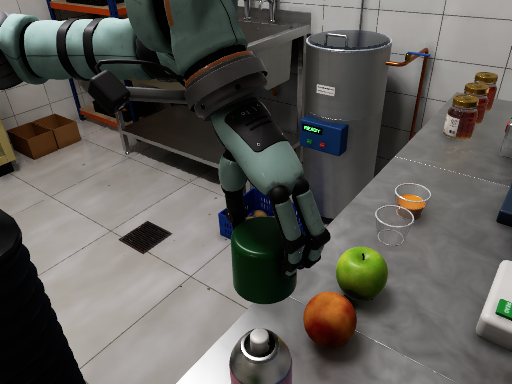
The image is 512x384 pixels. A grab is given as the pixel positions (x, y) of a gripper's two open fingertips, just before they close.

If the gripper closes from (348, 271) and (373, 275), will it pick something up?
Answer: No

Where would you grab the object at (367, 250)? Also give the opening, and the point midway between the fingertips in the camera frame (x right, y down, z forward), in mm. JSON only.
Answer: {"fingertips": [[330, 268], [393, 279]], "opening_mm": 90, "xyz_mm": [154, 120, 606]}

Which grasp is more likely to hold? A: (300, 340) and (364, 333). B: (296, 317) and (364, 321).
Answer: B

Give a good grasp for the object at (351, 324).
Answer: [[299, 316], [361, 326]]

